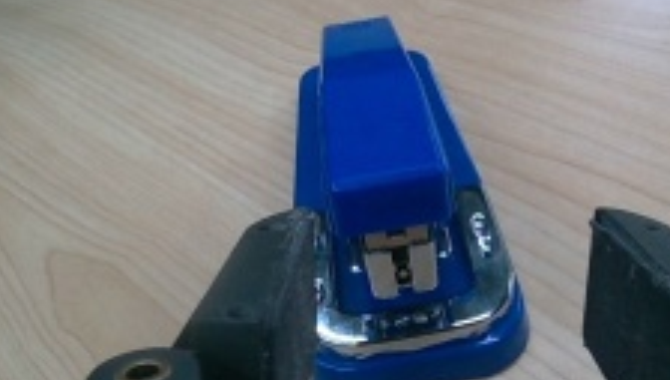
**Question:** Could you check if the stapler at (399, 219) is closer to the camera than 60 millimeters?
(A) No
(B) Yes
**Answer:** A

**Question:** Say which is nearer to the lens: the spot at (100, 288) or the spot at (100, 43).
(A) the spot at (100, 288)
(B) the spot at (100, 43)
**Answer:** A

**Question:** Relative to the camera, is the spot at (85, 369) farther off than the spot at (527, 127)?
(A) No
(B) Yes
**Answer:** A

